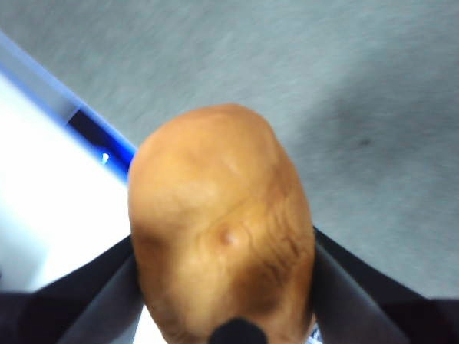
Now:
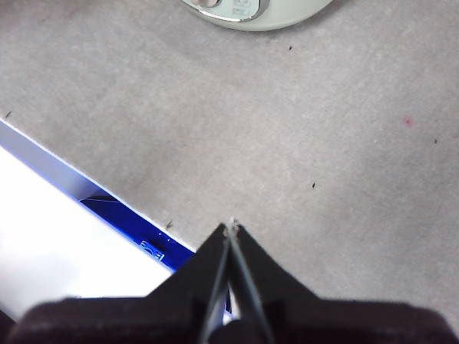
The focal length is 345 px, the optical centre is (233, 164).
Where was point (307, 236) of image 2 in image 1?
[345, 205]
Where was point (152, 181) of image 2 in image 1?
[156, 114]
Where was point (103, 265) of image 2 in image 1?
[92, 211]
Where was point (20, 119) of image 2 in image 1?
out of view
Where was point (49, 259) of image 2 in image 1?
[27, 197]
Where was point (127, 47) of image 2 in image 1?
out of view
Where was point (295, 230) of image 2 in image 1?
[330, 196]
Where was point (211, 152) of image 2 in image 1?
[236, 83]
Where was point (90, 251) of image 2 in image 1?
[77, 193]
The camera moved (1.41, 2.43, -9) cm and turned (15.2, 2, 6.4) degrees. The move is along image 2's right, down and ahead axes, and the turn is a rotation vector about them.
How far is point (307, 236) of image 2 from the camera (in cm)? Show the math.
Match in image 1: (345, 205)
Lens distortion: small
With the camera's turn undone = (345, 205) rotated by (-15.2, -2, -6.4) degrees = (348, 289)
Shift in y = 289 - 236 = 53 px
Pixels from centre = 289 - 164 = 125 px
Depth = (focal length * move down - pixels from centre * move ahead) / shift = (345 * 2.43 - 125 * (-9)) / 53 = (838.35 - (-1125)) / 53 = 1963.35 / 53 = 37.0 cm
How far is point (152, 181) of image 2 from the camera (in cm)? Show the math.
Match in image 1: (156, 114)
Lens distortion: small
With the camera's turn undone = (156, 114) rotated by (-15.2, -2, -6.4) degrees = (143, 216)
Shift in y = 216 - 181 = 35 px
Pixels from centre = 216 - 164 = 52 px
Depth = (focal length * move down - pixels from centre * move ahead) / shift = (345 * 2.43 - 52 * (-9)) / 35 = (838.35 - (-468)) / 35 = 1306.35 / 35 = 37.3 cm
